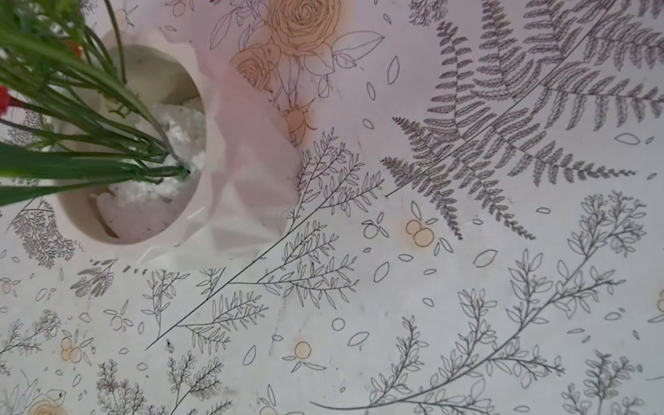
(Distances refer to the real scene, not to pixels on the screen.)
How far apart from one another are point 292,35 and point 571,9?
126 millimetres

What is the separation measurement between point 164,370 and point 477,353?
0.541 feet

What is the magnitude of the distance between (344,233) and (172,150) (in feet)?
0.295

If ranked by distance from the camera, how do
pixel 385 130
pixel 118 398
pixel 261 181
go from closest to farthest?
pixel 261 181
pixel 385 130
pixel 118 398

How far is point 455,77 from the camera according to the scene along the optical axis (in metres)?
0.204

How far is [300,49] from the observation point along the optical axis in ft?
0.735

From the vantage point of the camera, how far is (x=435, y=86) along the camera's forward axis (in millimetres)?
206

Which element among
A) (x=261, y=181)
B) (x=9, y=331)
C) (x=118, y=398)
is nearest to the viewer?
(x=261, y=181)

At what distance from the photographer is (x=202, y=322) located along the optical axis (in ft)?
0.731

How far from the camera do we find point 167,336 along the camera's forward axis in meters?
0.227

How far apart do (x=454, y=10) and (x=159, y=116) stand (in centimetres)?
14.1

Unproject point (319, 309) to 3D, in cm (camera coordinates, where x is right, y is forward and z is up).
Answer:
(-0.8, 20.9, -4.8)

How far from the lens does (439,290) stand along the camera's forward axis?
19.7 cm

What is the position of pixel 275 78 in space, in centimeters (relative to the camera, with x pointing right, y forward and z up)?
(-3.2, 22.6, 6.3)

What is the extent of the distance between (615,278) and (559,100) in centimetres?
7.2

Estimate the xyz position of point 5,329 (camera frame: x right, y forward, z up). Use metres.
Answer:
(-0.222, 0.255, -0.077)

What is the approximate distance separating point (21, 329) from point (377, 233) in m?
0.240

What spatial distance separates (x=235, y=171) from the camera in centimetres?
15.1

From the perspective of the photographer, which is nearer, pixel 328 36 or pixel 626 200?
pixel 626 200

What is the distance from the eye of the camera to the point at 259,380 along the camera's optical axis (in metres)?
0.212

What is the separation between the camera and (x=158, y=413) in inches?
8.81

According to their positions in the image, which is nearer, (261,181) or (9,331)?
(261,181)
